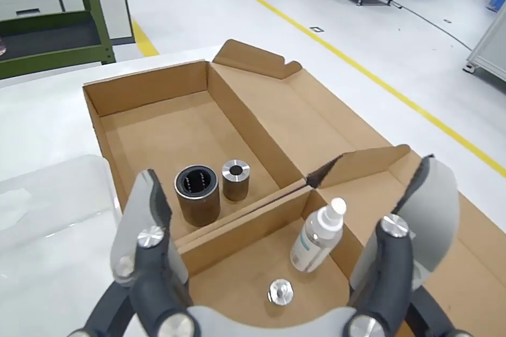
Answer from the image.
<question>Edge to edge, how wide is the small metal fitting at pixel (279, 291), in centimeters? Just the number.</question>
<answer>2.9</answer>
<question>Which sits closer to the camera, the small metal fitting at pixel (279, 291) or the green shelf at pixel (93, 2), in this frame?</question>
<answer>small metal fitting</answer>
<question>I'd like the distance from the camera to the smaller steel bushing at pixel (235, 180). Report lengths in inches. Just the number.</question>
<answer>13.7</answer>
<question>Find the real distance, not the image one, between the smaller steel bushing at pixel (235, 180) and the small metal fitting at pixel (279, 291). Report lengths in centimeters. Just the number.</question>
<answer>14.9</answer>
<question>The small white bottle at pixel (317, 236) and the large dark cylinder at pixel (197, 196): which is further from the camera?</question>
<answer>large dark cylinder</answer>
